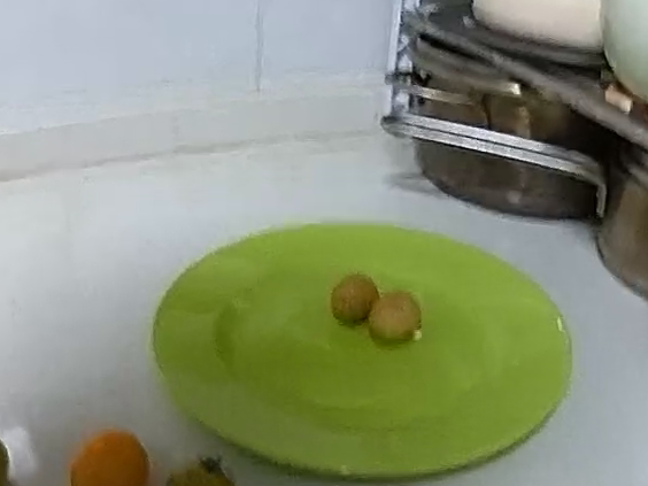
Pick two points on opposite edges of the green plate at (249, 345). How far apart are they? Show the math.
Physical size ≈ 21.2 cm
Opposite edges: (153, 344), (570, 358)
Size in the image = sqrt((570 - 153)^2 + (358 - 344)^2) = 417 px
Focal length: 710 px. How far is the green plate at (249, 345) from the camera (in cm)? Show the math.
Depth = focal length * physical size / size in the image = 710 * 21.2 / 417 = 36.1 cm
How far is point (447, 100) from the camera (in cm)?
48.1
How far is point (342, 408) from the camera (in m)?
0.333
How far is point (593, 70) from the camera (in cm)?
45.4
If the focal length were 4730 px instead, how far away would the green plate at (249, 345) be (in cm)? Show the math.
Depth = focal length * physical size / size in the image = 4730 * 21.2 / 417 = 240.5 cm
